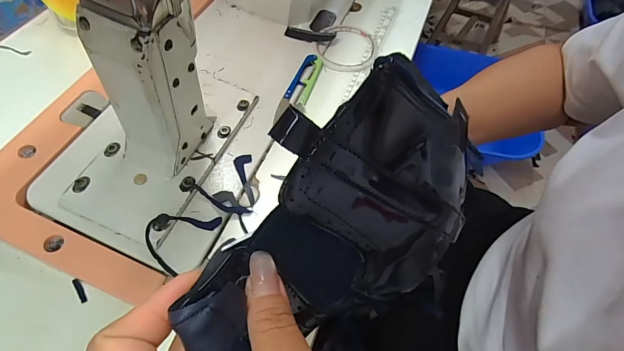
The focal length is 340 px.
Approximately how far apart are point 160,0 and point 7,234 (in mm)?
242

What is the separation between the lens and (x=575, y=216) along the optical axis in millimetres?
218

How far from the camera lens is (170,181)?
313 mm

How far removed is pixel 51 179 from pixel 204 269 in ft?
0.854

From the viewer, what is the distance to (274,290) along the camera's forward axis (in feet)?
0.476

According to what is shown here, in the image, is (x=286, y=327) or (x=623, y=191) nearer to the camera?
(x=286, y=327)

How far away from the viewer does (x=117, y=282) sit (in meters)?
0.274

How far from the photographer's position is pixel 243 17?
1.513 feet

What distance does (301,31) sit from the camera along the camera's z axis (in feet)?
1.511

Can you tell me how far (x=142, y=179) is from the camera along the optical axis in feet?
1.012

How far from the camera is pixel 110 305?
0.268m

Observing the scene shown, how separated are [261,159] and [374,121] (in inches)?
8.95

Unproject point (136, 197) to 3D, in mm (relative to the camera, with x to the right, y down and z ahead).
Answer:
(-161, 20, 300)

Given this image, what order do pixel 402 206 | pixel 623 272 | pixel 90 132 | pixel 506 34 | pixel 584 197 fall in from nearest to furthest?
pixel 402 206
pixel 623 272
pixel 584 197
pixel 90 132
pixel 506 34

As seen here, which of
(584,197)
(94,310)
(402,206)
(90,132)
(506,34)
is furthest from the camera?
(506,34)

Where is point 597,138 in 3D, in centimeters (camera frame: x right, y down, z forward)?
(21.1, -2.8, 26.2)

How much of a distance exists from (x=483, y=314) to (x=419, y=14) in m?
0.410

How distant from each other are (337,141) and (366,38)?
1.214 ft

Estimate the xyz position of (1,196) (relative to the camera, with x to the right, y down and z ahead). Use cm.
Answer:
(-27.8, 1.9, 28.5)

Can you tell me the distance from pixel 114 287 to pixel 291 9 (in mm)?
384

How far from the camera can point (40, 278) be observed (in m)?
0.275

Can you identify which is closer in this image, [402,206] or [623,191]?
[402,206]

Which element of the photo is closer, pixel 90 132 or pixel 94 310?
pixel 94 310
